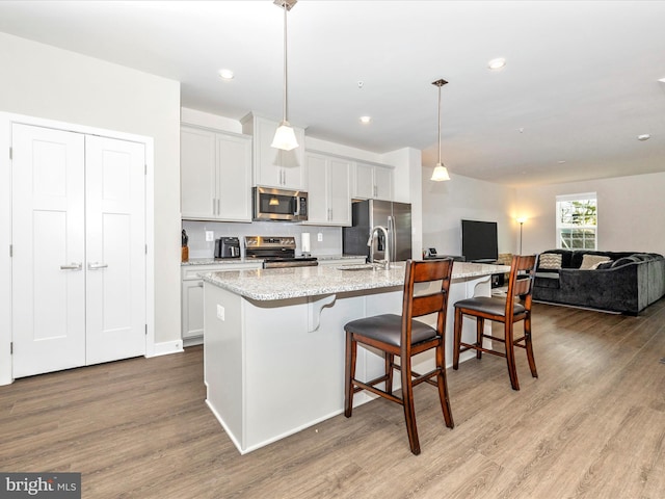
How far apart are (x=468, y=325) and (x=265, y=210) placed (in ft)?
8.59

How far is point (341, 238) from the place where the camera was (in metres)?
5.38

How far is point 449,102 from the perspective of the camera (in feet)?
12.0

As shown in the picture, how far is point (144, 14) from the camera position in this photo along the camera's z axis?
2.28 metres

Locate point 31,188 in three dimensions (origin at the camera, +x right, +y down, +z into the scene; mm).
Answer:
(-2396, -484, 2625)

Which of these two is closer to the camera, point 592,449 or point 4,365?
point 592,449

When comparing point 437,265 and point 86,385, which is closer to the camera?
point 437,265

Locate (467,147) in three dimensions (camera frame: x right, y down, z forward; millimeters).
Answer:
(2190, -1666, 5363)

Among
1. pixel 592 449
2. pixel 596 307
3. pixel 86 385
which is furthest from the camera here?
pixel 596 307

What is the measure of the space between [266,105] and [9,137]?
7.38ft

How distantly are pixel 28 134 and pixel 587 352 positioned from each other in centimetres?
534

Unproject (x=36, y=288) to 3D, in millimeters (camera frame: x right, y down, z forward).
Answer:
(-2388, 315, 2662)

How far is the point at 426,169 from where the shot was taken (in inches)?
275

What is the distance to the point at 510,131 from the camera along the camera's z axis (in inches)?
182

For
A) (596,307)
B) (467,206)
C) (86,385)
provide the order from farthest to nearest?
(467,206) → (596,307) → (86,385)

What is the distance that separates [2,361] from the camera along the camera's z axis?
2.52 metres

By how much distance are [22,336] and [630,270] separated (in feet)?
23.3

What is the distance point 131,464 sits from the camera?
1.64m

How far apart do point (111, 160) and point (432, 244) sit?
19.4 feet

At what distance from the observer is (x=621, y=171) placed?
6.91m

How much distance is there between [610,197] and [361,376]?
855 cm

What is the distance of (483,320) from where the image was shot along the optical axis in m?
3.14

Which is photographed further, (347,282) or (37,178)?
(37,178)
